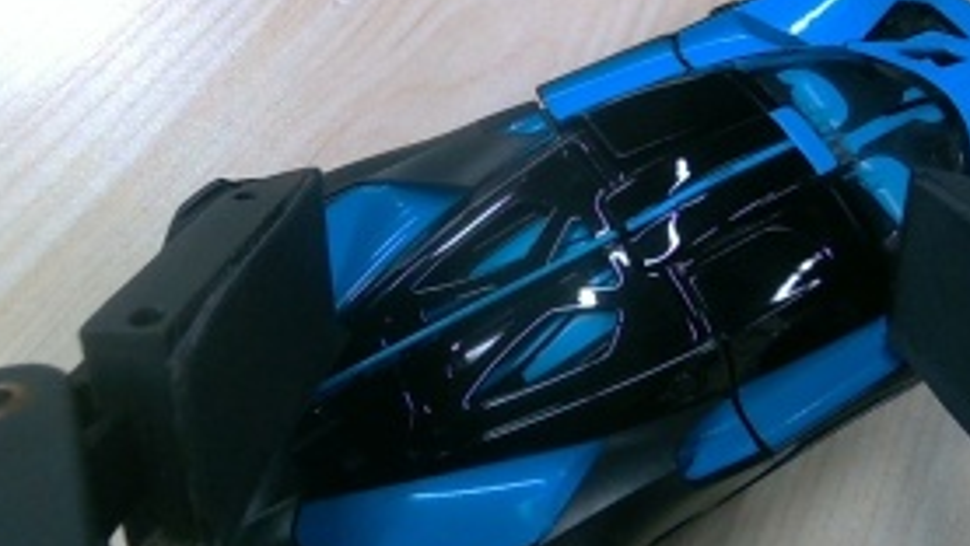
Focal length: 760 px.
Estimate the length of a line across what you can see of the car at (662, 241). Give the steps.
Real size ≈ 6.5 cm
Edges: (585, 67), (763, 470)
Size in pixels = sqrt((763 - 585)^2 + (470 - 67)^2) = 441 px
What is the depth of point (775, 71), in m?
0.122
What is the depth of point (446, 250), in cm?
10.6
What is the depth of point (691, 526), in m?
0.114
